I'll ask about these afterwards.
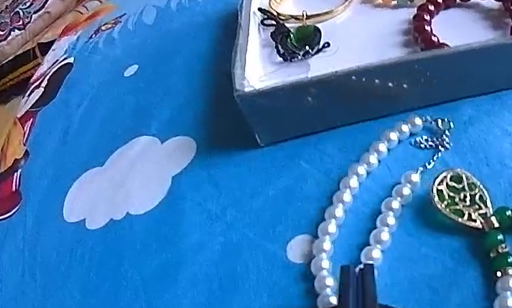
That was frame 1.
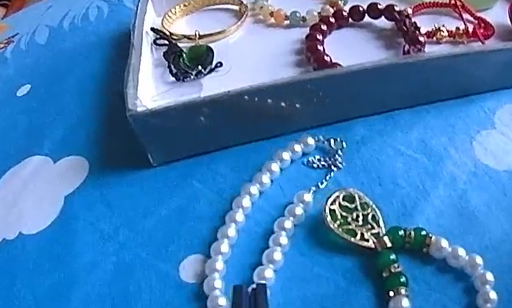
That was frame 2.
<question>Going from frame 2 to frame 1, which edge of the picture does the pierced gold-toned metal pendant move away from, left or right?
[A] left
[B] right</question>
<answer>A</answer>
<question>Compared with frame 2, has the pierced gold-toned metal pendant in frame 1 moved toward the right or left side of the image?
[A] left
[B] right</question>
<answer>B</answer>
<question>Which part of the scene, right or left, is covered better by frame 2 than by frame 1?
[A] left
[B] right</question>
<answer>B</answer>
